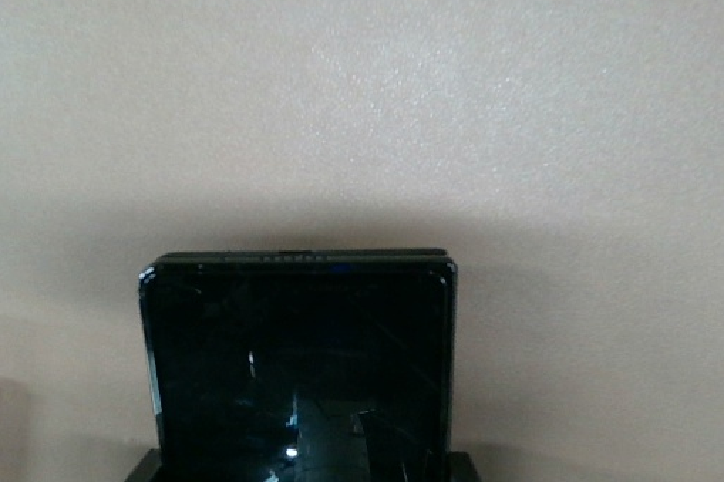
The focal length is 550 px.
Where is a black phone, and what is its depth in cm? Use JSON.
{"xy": [302, 364], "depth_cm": 12.8}
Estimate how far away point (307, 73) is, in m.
0.147
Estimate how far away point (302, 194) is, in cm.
15.2
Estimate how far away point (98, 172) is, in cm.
15.6
